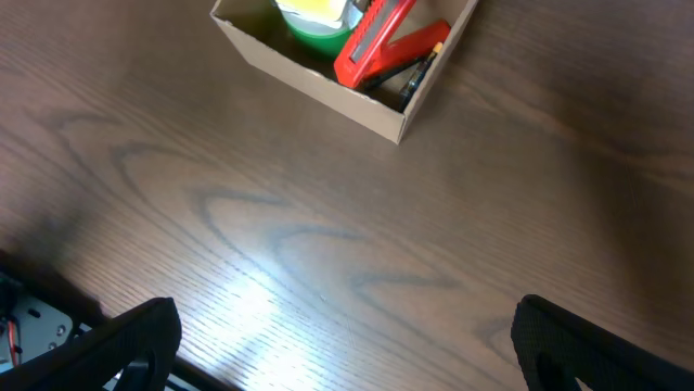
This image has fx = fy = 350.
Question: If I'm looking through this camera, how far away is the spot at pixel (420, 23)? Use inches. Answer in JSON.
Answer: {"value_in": 15.0}

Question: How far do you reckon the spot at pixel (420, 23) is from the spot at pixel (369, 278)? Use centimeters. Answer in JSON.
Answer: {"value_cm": 27.9}

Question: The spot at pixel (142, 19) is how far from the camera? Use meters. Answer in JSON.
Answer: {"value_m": 0.409}

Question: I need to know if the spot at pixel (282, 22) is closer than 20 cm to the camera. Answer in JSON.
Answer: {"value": false}

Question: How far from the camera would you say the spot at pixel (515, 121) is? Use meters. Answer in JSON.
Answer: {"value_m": 0.366}

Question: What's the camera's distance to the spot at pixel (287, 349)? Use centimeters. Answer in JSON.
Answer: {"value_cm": 36.6}

